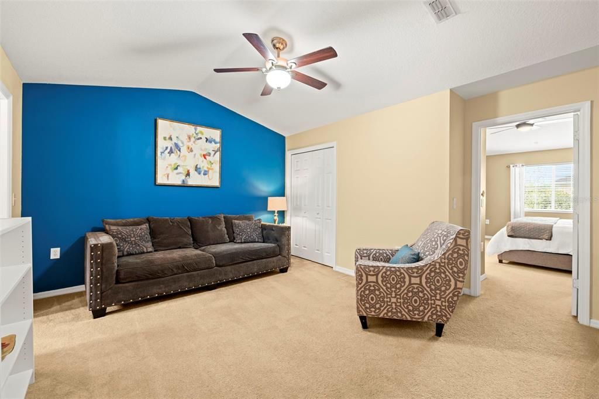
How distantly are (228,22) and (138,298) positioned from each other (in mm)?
2766

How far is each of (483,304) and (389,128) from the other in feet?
7.55

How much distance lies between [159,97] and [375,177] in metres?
3.19

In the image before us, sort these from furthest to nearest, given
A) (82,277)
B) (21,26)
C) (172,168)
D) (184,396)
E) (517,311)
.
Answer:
(172,168)
(82,277)
(517,311)
(21,26)
(184,396)

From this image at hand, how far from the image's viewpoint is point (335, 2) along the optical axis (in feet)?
6.89

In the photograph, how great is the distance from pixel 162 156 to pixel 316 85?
245cm

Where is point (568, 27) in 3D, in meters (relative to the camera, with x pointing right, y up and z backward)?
(2.05, 1.31, -2.09)

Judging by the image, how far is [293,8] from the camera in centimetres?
220

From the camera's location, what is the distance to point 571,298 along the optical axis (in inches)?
113

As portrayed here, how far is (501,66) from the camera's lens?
259 cm

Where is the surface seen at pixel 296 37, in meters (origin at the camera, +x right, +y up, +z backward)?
(-0.02, 1.50, -2.55)

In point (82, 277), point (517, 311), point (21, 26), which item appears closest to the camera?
point (21, 26)

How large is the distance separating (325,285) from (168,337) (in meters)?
1.89

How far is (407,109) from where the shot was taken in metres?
3.40

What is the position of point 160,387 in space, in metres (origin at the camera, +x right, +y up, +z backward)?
(-0.83, -1.13, -1.65)

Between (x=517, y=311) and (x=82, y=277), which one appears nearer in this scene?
(x=517, y=311)

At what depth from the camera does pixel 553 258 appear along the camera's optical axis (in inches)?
168

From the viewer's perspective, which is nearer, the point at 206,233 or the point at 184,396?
the point at 184,396

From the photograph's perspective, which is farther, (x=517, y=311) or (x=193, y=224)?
(x=193, y=224)

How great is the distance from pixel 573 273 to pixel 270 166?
4223 millimetres

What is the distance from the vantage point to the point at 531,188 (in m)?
7.01

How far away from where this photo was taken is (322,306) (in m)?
2.84

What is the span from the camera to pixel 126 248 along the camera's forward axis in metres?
3.12
